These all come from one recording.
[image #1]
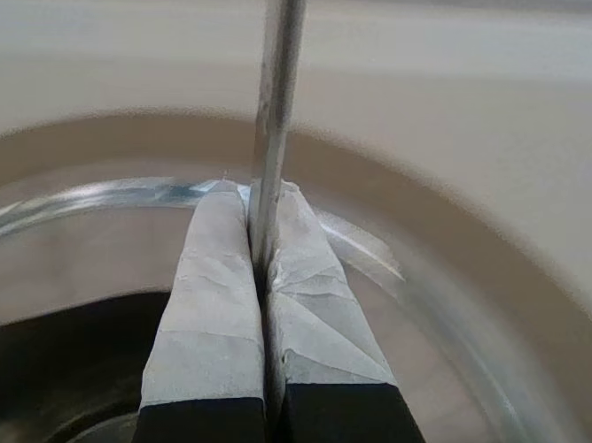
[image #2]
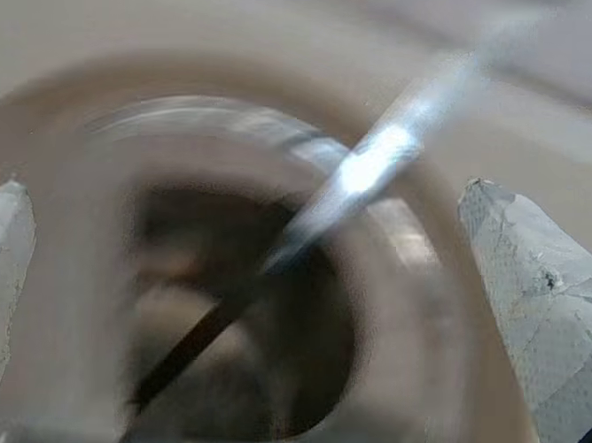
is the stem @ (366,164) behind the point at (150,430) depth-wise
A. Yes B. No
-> A.
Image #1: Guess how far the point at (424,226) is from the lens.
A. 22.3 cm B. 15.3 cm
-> A.
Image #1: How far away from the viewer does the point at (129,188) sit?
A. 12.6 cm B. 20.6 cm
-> B.
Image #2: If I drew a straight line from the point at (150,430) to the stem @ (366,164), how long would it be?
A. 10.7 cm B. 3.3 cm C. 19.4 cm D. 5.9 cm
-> C.
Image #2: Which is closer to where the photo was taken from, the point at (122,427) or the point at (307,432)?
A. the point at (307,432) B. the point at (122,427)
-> B.
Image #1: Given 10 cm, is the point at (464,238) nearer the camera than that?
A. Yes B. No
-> B.
